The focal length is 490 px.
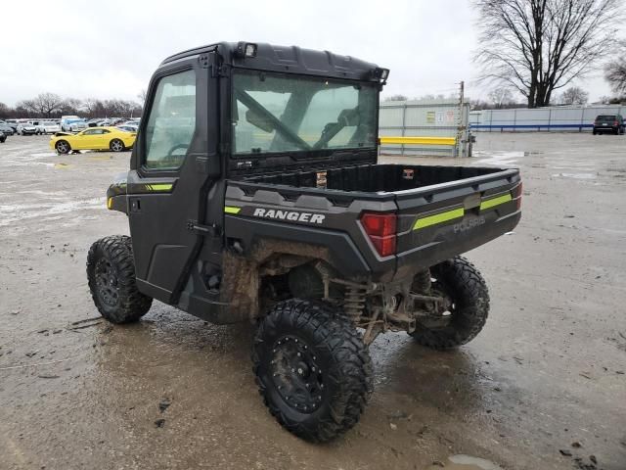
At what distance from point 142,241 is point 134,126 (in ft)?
100.0

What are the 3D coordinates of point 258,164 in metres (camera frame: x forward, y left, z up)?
(3.34, 0.37, 0.48)

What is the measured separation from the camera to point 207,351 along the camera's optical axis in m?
4.02

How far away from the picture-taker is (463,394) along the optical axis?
339cm

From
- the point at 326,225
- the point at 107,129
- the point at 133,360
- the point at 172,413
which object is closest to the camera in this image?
the point at 326,225

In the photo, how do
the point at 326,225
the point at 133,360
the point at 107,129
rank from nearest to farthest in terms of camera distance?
the point at 326,225
the point at 133,360
the point at 107,129

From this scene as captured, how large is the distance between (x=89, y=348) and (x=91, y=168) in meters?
16.6

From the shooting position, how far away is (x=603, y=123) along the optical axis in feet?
122

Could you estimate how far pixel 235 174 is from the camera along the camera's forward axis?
3.21m

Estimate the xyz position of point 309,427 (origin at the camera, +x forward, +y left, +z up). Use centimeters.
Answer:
(283, 2, -110)

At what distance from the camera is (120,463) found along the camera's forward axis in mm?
2711

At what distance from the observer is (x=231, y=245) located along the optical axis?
10.5ft

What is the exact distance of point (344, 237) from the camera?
2.53 meters

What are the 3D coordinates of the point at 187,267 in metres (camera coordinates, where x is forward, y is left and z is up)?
(3.51, 0.89, -0.23)

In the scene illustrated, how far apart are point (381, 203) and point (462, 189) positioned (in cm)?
74

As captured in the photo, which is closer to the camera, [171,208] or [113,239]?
[171,208]

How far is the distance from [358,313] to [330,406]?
22.6 inches

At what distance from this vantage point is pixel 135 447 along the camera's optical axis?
2.84 m

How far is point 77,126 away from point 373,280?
51.1 metres

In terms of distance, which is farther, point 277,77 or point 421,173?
point 421,173

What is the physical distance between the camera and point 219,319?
3.33 meters

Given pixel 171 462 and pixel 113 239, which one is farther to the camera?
pixel 113 239

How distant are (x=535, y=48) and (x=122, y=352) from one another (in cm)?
5466
